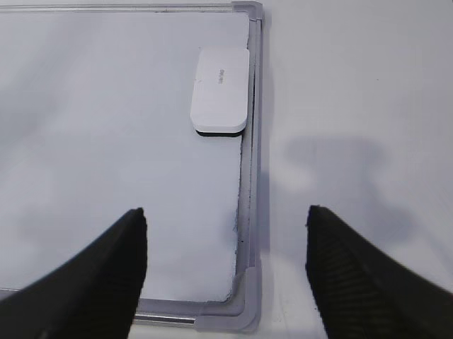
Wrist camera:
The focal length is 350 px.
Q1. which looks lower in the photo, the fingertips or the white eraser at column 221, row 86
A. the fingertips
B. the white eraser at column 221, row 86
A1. A

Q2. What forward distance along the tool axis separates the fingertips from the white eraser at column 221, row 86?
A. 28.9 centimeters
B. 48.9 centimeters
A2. A

